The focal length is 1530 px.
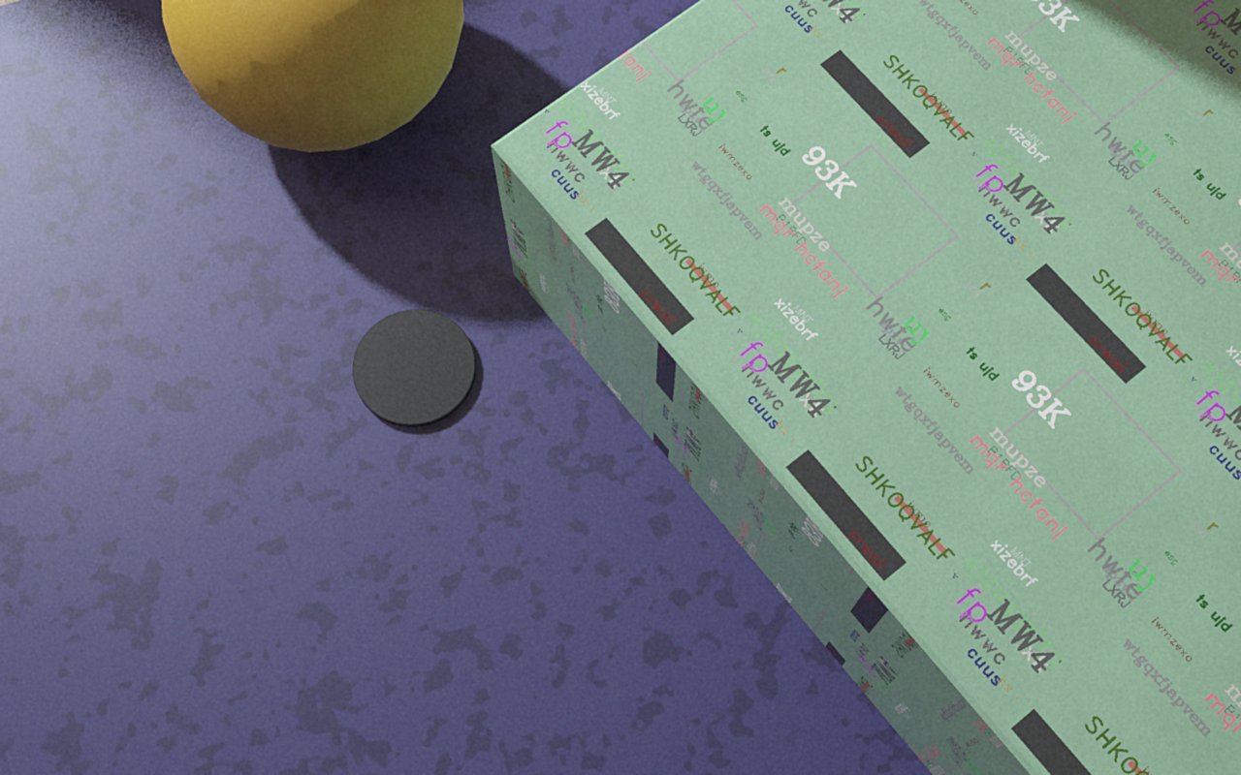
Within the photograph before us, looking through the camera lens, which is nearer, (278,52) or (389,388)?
(278,52)

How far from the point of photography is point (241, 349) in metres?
0.317

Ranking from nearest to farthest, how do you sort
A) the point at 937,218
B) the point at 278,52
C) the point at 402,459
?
the point at 937,218 < the point at 278,52 < the point at 402,459

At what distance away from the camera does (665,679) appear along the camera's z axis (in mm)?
294

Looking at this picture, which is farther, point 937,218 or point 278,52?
point 278,52

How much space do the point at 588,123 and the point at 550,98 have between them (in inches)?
2.77

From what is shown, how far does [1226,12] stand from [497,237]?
0.148 m

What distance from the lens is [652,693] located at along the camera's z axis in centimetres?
29.3

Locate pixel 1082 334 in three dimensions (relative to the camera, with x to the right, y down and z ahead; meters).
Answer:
(0.077, -0.009, 0.255)

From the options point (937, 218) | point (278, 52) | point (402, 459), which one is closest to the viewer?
point (937, 218)

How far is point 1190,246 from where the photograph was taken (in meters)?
0.260

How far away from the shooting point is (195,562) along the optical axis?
11.90 inches

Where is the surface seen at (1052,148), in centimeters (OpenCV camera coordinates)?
(7.5, -4.1, 26.6)

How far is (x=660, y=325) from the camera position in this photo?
256mm

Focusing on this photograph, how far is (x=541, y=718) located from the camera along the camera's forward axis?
0.292 m

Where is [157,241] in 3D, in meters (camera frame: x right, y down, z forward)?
(-0.098, -0.031, 0.325)

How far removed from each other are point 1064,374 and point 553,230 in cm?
9.0

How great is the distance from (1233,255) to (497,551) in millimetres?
146

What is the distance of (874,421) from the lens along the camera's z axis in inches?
9.84

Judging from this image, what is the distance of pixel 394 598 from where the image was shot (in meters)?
0.300

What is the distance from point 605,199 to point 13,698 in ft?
0.490

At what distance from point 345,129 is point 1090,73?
0.141 metres

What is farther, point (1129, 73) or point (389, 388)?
point (389, 388)
